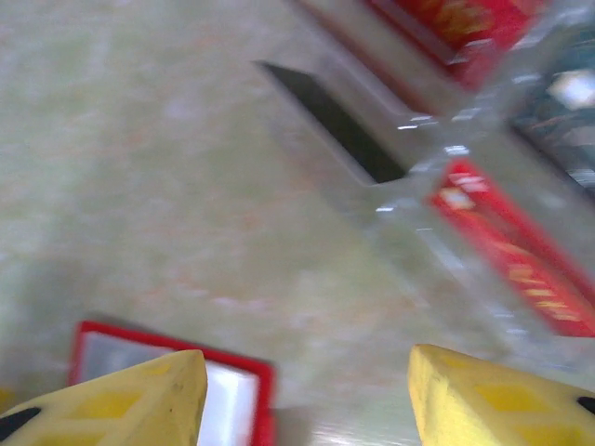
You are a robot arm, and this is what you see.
<question>How far does the hand need to go straight ahead to be even with the credit cards at (521, 251)? Roughly is fine. Reply in plain English.</question>
<answer>Close to 60 millimetres.</answer>
<question>If I wanted my jaws lined up with the credit cards at (521, 251), how far would I slide sideways? Roughly is fine. Reply in plain English.</question>
<answer>About 89 millimetres right.</answer>
